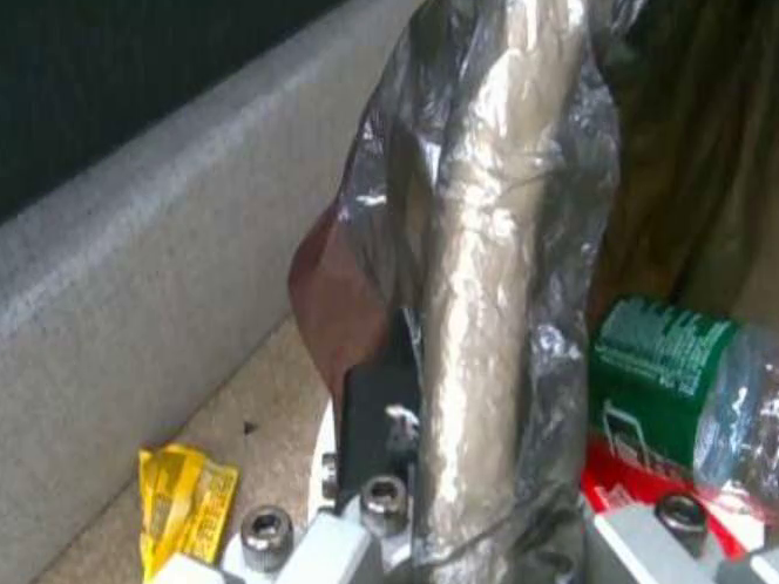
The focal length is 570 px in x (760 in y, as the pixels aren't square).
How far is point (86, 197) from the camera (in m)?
0.28
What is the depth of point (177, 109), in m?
0.29
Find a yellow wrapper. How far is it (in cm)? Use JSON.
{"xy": [187, 502], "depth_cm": 38.9}
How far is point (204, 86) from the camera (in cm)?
29.4
